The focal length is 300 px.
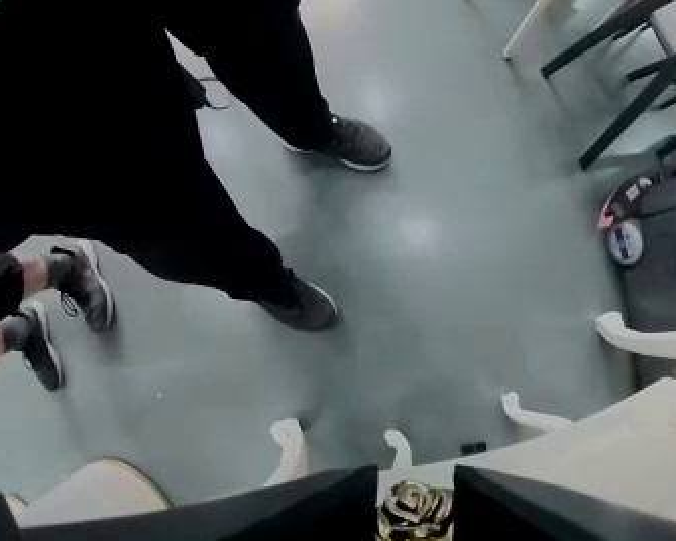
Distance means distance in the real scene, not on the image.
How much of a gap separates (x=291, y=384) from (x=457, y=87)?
953mm

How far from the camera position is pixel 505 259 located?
74.7 cm

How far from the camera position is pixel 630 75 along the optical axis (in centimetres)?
76.7

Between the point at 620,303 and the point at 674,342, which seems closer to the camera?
the point at 674,342

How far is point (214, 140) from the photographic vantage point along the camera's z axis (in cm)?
84.4

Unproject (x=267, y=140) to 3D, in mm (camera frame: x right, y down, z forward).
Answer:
(-197, -350, 828)

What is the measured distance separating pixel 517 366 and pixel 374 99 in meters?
0.851

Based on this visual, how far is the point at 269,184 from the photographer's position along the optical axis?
0.814 meters

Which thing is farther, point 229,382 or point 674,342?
point 229,382

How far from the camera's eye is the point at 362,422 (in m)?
0.736

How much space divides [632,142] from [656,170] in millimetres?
187

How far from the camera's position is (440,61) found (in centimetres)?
81.7

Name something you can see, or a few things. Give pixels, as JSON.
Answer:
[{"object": "gold rose-shaped drawer knob", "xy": [414, 517]}]

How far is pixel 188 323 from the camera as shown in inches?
31.38

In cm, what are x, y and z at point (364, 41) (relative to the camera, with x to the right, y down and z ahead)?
(4.6, -69.4, 84.0)

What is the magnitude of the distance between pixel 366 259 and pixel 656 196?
83.7cm

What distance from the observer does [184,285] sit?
0.808m

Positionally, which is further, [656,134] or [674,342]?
[656,134]
